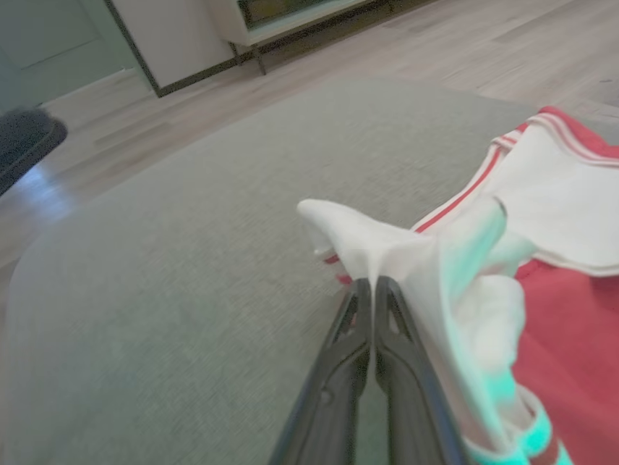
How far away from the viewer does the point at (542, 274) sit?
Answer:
Approximately 148 mm.
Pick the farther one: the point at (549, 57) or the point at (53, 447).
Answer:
The point at (549, 57) is further away.
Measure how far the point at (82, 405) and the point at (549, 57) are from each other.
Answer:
Around 1586 mm, point to point.
